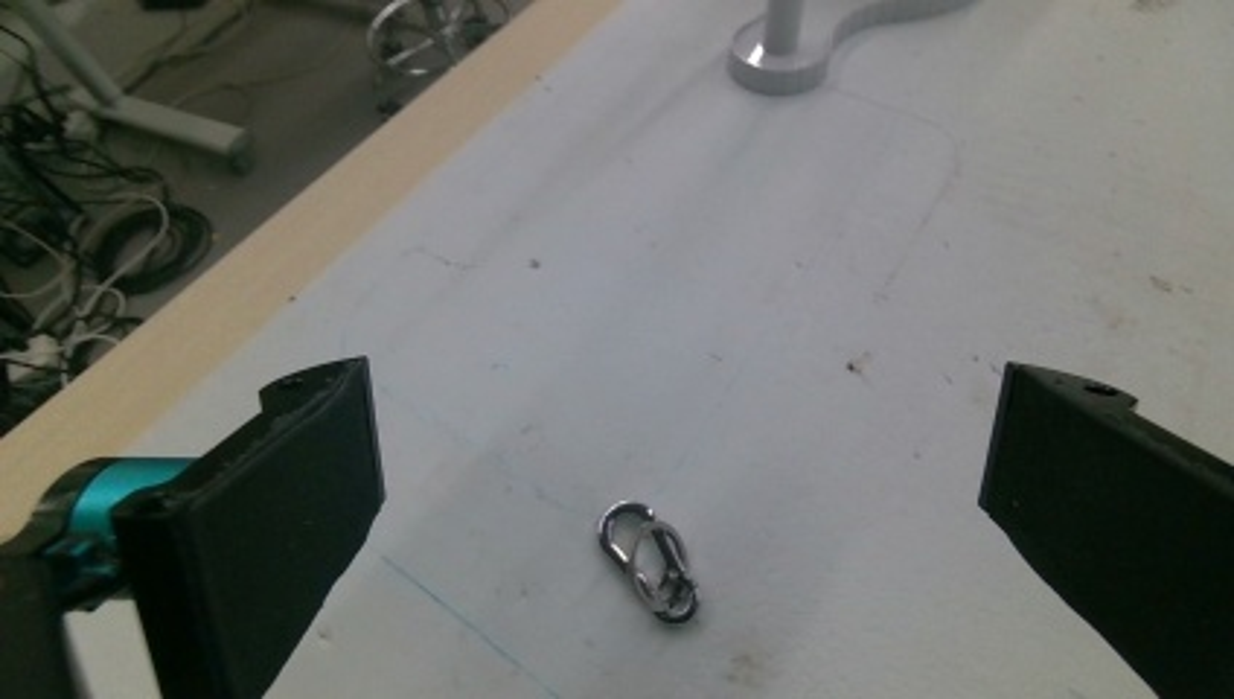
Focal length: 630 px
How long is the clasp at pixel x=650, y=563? 0.049 m end to end.
